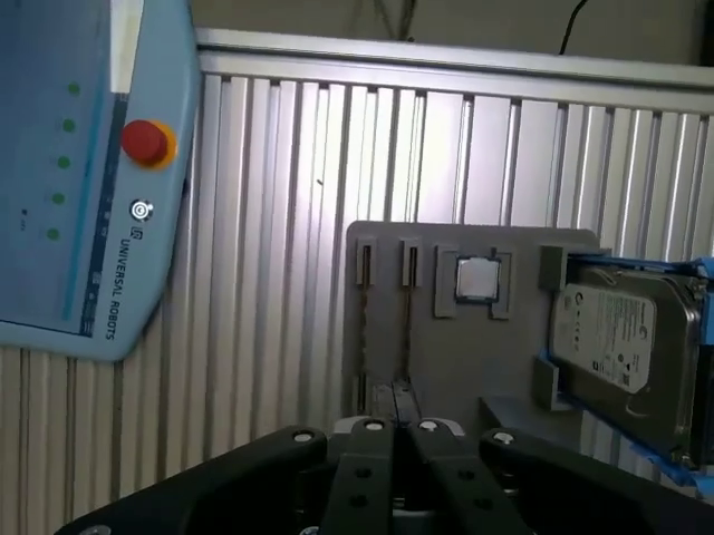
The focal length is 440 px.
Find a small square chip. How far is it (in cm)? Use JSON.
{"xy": [479, 280], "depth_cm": 35.2}
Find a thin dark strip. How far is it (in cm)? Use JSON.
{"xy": [407, 328], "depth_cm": 36.1}
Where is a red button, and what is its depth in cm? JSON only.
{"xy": [144, 143], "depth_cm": 30.8}
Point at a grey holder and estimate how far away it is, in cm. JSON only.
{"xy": [446, 357], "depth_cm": 36.8}
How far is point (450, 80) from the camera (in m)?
0.36
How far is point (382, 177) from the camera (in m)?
0.36
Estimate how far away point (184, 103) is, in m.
0.33
